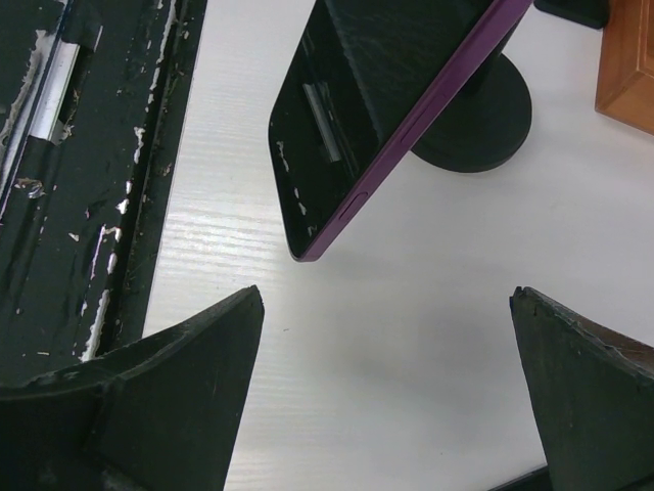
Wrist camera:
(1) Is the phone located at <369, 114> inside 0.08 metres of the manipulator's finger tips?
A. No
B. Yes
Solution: B
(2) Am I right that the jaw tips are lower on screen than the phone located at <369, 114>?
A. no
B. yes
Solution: B
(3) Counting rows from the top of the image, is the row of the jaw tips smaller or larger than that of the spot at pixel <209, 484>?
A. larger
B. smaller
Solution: B
